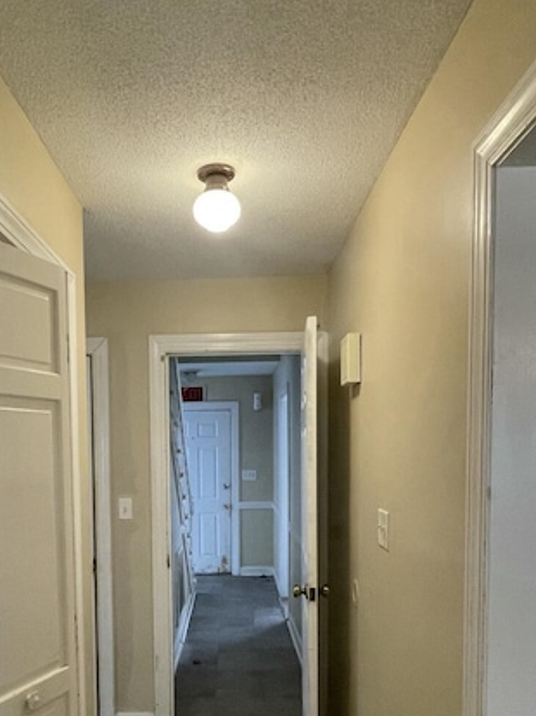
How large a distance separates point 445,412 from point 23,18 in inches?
49.1

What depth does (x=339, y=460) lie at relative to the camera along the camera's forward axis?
285 cm

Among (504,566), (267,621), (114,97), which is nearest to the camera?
(504,566)

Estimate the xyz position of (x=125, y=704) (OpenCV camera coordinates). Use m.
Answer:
(-0.77, 1.87, 2.76)

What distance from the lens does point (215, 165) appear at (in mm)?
2038

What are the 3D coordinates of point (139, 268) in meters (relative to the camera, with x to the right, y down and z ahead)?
(-0.66, -0.40, 3.03)

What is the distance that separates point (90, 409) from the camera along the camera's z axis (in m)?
3.02

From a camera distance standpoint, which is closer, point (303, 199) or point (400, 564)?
point (400, 564)

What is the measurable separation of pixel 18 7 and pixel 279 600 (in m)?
5.21

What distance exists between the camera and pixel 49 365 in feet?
4.99

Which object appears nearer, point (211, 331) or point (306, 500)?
point (306, 500)

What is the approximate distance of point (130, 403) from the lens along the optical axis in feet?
9.98

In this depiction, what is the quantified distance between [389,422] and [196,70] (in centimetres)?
111

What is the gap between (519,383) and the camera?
1.19 metres

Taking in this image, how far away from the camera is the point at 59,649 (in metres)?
1.40

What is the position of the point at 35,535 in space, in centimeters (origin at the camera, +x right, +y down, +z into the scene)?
(-59, 45, 137)

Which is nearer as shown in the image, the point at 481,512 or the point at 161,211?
the point at 481,512

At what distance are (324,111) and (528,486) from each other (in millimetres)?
1154

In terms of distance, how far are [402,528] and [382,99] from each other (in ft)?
3.83

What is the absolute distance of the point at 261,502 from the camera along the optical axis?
6696mm

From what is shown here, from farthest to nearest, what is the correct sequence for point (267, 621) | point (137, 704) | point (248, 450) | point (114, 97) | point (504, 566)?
point (248, 450) > point (267, 621) > point (137, 704) > point (114, 97) > point (504, 566)

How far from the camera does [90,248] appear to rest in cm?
274

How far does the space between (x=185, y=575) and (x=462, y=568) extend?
4.08 m
